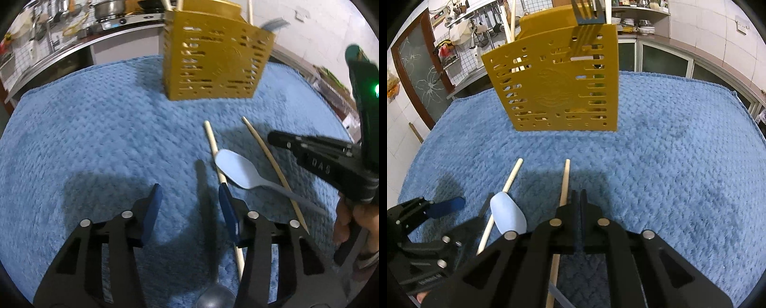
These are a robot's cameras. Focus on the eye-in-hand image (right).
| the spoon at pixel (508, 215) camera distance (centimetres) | 12 |
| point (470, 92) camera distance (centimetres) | 76 |
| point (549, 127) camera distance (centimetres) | 19 |
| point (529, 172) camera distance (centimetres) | 16 |
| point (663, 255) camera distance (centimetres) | 5 |
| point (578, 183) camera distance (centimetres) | 14 |
